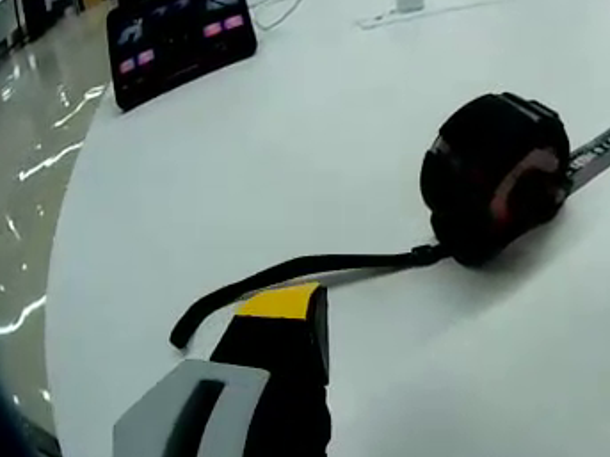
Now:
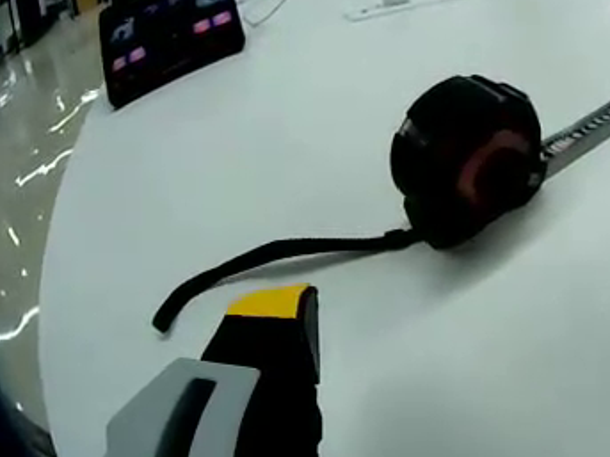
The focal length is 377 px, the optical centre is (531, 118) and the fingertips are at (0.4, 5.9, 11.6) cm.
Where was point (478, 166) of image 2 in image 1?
[511, 186]
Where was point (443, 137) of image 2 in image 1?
[478, 157]
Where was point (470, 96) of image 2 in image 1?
[505, 116]
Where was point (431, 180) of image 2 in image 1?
[463, 199]
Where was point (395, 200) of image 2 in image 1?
[422, 215]
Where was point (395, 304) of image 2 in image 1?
[420, 319]
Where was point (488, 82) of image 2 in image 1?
[519, 100]
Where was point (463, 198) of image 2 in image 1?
[495, 218]
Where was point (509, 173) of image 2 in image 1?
[540, 192]
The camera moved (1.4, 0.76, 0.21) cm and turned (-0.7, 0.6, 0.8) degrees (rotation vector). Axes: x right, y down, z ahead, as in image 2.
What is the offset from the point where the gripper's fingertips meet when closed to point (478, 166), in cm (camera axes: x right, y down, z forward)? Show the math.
Same point in image 1: (511, 186)
Lens distortion: small
Without the rotation = (511, 186) rotated by (0.7, -0.6, -0.8) degrees = (508, 182)
Shift in x = 508 − 478 = 30 px
Pixels from centre = 508 − 531 = -23 px
Depth = (focal length × move right − pixels from centre × move ahead) ÷ shift = (377 × 1.4 − (-23) × 0.21) ÷ 30 = (527.8 − (-4.83)) ÷ 30 = 532.63 ÷ 30 = 17.8 cm
Right of the camera = (x − centre x) × depth ÷ focal length = (478 − 531) × 17.8 ÷ 377 = -2.5 cm
Down from the camera = (y − centre y) × depth ÷ focal length = (166 − 118) × 17.8 ÷ 377 = 2.3 cm
Offset = (right, down, depth) − fingertips = (-2.5, 2.3, 17.8) − (0.4, 5.9, 11.6) = (-2.9, -3.6, 6.2) cm
Is that point where the fingertips would close? no
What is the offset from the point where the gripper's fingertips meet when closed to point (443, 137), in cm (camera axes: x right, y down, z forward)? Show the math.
Same point in image 1: (478, 157)
Lens distortion: small
Without the rotation = (478, 157) rotated by (0.7, -0.6, -0.8) degrees = (475, 153)
Shift in x = 475 − 443 = 32 px
Pixels from centre = 475 − 531 = -56 px
Depth = (focal length × move right − pixels from centre × move ahead) ÷ shift = (377 × 1.4 − (-56) × 0.21) ÷ 32 = (527.8 − (-11.76)) ÷ 32 = 539.56 ÷ 32 = 16.9 cm
Right of the camera = (x − centre x) × depth ÷ focal length = (443 − 531) × 16.9 ÷ 377 = -3.9 cm
Down from the camera = (y − centre y) × depth ÷ focal length = (137 − 118) × 16.9 ÷ 377 = 0.9 cm
Offset = (right, down, depth) − fingertips = (-3.9, 0.9, 16.9) − (0.4, 5.9, 11.6) = (-4.3, -5.0, 5.3) cm
Is that point where the fingertips would close? no
